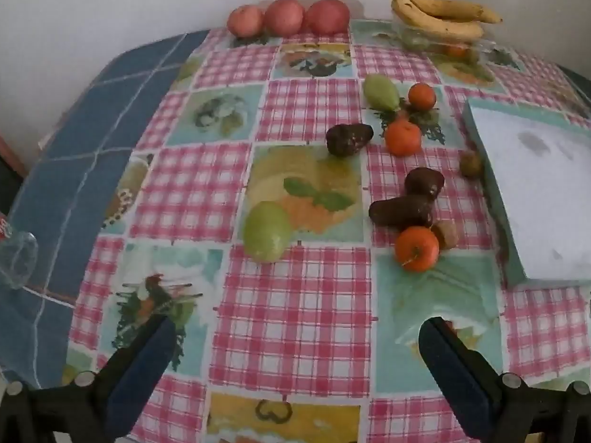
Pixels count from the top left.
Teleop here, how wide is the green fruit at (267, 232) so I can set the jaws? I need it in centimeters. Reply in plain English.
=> Looks like 4.0 cm.
